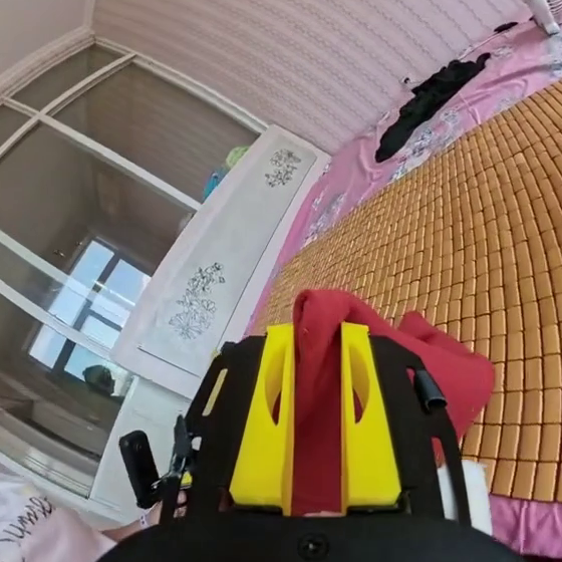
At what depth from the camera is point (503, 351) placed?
0.27m

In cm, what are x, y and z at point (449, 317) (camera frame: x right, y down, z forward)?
(25.8, 5.0, 38.1)

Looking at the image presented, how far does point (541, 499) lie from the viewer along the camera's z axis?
5.18 inches

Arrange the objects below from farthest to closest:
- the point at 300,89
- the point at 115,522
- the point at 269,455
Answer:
1. the point at 300,89
2. the point at 115,522
3. the point at 269,455

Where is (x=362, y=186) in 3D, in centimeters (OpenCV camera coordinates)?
(31.9, -39.0, 108.0)

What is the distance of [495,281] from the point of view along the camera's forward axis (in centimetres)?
33.8

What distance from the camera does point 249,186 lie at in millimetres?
1652

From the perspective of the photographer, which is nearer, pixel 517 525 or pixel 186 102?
pixel 517 525

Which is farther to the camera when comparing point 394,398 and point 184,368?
point 184,368

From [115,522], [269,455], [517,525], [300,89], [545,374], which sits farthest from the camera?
[300,89]

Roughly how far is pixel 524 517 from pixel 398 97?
193.5cm

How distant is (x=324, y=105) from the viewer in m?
1.71

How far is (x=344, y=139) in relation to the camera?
1851mm

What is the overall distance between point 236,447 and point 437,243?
0.56 metres

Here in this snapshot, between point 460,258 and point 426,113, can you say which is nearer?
point 460,258

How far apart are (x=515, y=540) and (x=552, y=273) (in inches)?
12.78

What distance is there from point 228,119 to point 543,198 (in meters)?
2.13

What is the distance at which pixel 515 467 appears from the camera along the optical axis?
17.7 cm

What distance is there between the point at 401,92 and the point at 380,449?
1.93 m

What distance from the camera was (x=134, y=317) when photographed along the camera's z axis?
121.6 cm

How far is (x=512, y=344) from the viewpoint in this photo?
264 millimetres

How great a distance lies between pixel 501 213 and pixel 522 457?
1.298 feet

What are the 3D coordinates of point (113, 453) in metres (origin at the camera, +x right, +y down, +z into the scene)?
(-0.844, 0.785, 1.069)
